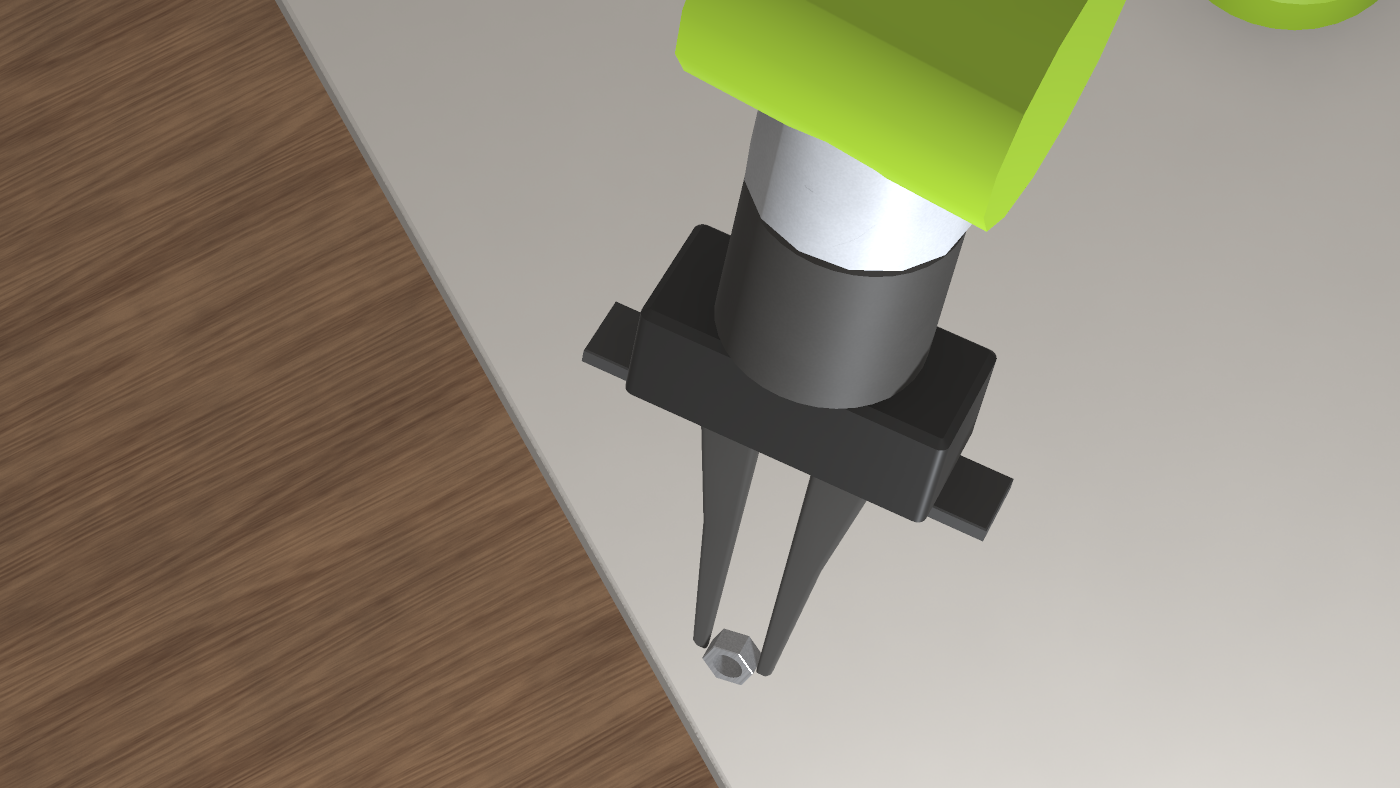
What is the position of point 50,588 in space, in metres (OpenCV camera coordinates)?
(-0.395, 0.118, 2.171)

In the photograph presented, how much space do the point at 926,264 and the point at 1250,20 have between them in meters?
0.65

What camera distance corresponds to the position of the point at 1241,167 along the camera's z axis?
158.4 cm

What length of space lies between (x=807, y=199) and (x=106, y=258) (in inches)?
52.59

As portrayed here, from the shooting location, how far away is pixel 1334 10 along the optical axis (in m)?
1.59

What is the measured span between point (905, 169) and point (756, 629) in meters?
0.61

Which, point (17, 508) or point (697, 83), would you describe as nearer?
point (697, 83)

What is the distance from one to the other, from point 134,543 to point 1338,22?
89.5 cm

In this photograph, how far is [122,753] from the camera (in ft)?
7.01

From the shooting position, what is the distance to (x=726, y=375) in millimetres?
1048

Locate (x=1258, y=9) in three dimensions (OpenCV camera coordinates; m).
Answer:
(0.249, -0.171, 1.588)

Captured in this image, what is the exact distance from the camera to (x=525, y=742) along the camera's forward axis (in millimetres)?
2136

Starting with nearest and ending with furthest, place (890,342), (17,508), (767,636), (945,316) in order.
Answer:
(890,342), (767,636), (945,316), (17,508)

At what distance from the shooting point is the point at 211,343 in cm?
222.1

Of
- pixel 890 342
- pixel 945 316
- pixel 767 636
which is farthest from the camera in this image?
pixel 945 316

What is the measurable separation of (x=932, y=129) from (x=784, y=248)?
87 millimetres

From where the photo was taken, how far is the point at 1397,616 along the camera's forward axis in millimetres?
1516

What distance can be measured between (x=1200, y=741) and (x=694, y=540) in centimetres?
23.1

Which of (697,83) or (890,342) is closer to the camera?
(890,342)

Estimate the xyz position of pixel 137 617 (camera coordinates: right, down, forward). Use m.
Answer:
(-0.341, 0.136, 2.164)

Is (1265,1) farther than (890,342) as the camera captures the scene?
Yes

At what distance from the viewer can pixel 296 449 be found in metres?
2.20

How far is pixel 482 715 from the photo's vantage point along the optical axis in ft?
7.03
